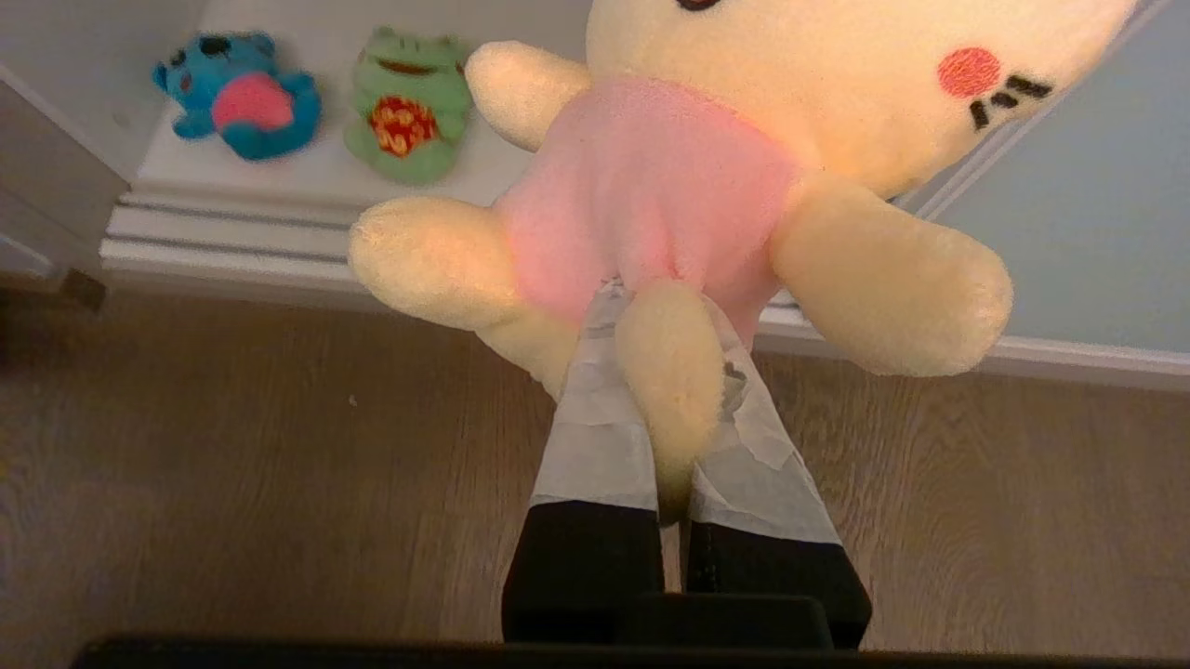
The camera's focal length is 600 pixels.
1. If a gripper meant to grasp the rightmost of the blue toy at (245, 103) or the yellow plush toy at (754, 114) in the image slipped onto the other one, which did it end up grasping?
the blue toy
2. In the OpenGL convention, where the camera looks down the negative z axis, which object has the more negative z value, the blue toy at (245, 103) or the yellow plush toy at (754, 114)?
the blue toy
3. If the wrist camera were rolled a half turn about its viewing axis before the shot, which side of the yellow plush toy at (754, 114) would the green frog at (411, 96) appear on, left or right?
right
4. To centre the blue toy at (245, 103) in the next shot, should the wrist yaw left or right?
left
